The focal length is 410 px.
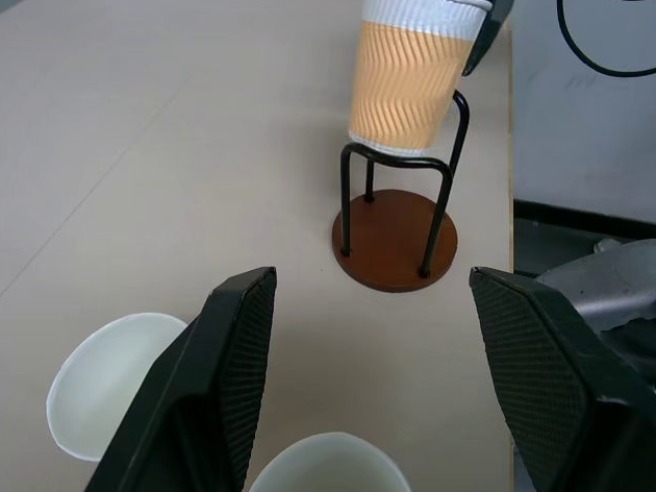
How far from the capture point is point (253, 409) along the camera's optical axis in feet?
0.255

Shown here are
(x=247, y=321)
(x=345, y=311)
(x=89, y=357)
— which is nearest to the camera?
(x=247, y=321)

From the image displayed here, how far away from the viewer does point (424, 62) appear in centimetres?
22.0

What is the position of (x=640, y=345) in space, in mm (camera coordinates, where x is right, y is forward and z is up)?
(302, 390, -96)

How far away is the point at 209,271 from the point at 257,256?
4.1 centimetres

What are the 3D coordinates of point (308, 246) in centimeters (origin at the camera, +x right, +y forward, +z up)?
(-1.6, 35.1, -0.1)

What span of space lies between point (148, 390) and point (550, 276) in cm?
53.8

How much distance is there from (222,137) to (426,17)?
28.4cm

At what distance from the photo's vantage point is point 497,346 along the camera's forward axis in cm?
8.8

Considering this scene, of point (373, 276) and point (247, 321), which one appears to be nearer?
point (247, 321)

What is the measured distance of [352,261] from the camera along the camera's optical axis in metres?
0.334

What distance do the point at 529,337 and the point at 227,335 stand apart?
2.08 inches

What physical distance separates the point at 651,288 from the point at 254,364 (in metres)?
0.469

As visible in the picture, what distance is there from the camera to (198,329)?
70mm

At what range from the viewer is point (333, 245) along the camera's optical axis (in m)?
0.344

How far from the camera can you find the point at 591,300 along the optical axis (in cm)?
44.3

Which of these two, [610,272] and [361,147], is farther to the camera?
[610,272]

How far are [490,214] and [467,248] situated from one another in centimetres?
4.7

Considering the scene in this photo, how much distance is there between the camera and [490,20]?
8.79 inches

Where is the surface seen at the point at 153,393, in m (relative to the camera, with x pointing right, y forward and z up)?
(-0.027, 0.063, -0.023)

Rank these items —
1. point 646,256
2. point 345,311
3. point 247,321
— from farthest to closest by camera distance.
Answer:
point 646,256
point 345,311
point 247,321

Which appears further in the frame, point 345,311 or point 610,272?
point 610,272

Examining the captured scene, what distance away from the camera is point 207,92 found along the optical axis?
488 millimetres
